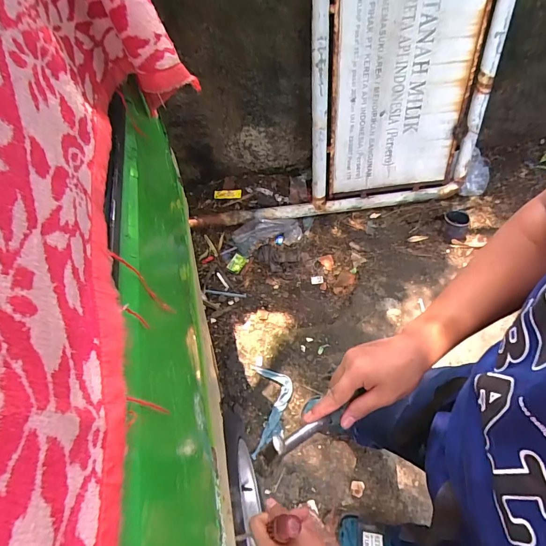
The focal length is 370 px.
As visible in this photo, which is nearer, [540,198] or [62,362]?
[62,362]

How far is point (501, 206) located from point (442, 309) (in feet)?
4.728

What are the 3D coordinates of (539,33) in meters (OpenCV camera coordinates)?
(0.987, -0.887, 1.375)

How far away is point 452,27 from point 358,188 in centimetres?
62.0

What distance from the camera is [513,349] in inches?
11.99

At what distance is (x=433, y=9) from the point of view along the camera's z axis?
1.196 m

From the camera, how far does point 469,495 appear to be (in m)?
0.325

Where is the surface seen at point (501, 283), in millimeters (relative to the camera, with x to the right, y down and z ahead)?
(239, 11, 389)

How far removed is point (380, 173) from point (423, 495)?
116.7 centimetres

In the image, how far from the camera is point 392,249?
1523 millimetres

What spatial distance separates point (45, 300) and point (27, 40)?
0.277 m

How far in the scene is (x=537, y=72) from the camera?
1.474 m

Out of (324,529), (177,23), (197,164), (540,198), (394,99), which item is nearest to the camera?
(540,198)

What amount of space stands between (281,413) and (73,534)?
1023 millimetres

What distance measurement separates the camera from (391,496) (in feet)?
3.590

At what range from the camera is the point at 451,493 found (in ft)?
1.233

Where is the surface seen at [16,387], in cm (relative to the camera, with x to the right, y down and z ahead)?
(-16.1, 7.1, 23.3)

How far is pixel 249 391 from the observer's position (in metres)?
1.263

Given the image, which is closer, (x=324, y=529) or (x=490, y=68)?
(x=324, y=529)

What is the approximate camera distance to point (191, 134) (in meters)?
1.541

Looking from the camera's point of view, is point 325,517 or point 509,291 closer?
point 509,291

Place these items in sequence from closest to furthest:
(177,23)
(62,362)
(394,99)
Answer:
(62,362) → (177,23) → (394,99)
